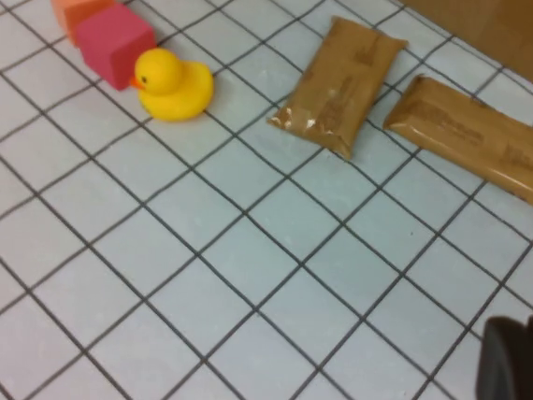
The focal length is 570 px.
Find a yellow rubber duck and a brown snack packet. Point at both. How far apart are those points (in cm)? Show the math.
Yellow rubber duck: pixel (175, 87), depth: about 37.0 cm
Brown snack packet: pixel (327, 107), depth: about 38.3 cm
Offset across the image: about 10.0 cm
Depth offset = 38.3 - 37.0 = 1.3 cm
Distance = sqrt(offset across the image^2 + depth offset^2) = sqrt(10.0^2 + 1.3^2) = 10.1 cm
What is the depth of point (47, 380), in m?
0.294
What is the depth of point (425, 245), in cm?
36.0
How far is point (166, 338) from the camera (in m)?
0.311
